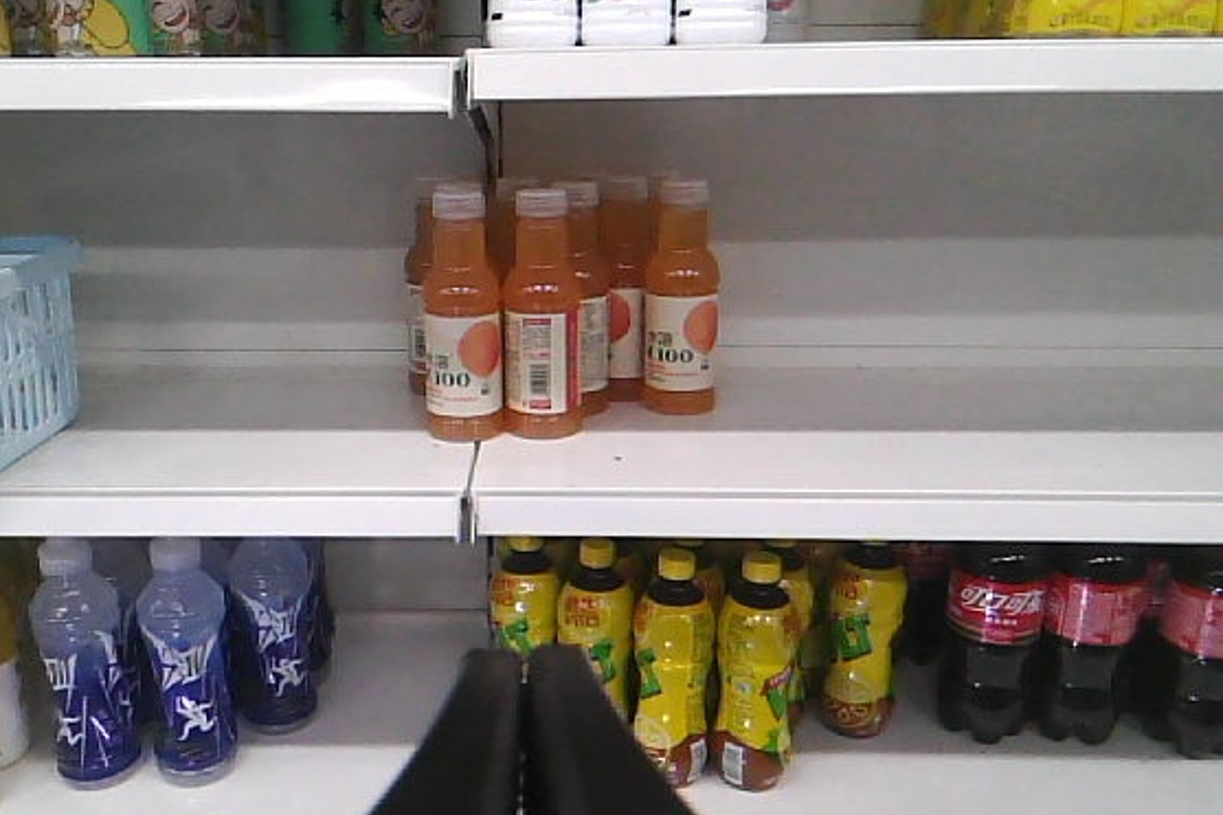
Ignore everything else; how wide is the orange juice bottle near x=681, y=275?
6.1 centimetres.
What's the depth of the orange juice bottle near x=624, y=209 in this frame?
93.5 centimetres.
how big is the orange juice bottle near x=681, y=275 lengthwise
19.7 centimetres.
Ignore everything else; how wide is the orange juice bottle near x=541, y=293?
5.7 centimetres.
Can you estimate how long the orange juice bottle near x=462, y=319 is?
20.0 centimetres.
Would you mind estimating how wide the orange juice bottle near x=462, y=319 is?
5.7 centimetres.
